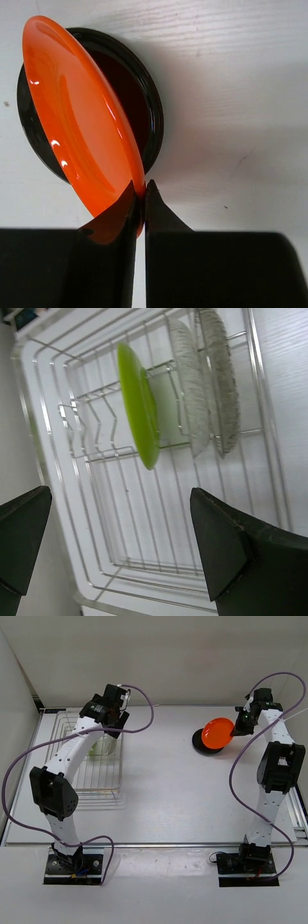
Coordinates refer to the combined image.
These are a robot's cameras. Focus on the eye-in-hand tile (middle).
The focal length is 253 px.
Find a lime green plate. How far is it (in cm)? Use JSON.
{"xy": [140, 414], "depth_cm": 24.1}
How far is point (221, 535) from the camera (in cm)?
9.7
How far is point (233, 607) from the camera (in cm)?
8.8
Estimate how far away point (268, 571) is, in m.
0.065
